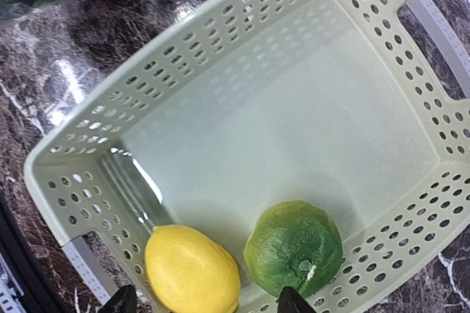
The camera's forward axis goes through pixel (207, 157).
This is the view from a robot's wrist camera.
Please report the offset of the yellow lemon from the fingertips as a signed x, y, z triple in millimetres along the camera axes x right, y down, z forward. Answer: (-10, 29, 94)
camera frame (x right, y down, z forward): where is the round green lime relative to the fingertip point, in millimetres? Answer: (57, 9, 79)
